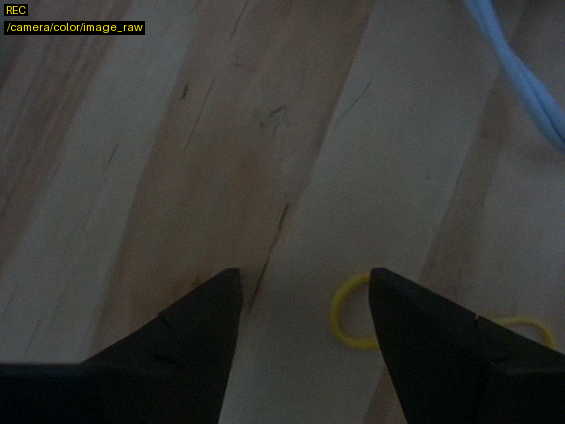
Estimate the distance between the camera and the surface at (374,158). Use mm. 112 millimeters
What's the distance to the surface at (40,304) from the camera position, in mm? 99 millimeters
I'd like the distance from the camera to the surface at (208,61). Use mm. 101 millimeters
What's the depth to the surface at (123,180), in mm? 100 millimeters
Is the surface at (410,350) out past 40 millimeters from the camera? yep
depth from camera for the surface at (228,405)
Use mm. 110 millimeters
